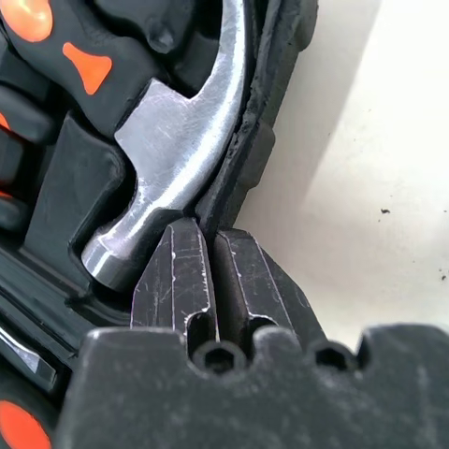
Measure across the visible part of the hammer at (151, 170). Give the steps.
True size ≈ 7.3 cm
Opposite edges: (85, 266), (247, 33)
Size in the image = √((247 − 85)² + (266 − 33)²) = 284 px
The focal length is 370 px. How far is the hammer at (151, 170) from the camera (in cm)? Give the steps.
Distance from the camera = focal length × true size ÷ size in the image = 370 × 7.3 ÷ 284 = 9.5 cm
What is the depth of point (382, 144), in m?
0.107
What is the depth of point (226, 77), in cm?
8.6
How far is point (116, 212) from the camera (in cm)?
10.6
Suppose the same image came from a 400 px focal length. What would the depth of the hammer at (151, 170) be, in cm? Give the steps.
Distance from the camera = focal length × true size ÷ size in the image = 400 × 7.3 ÷ 284 = 10.3 cm
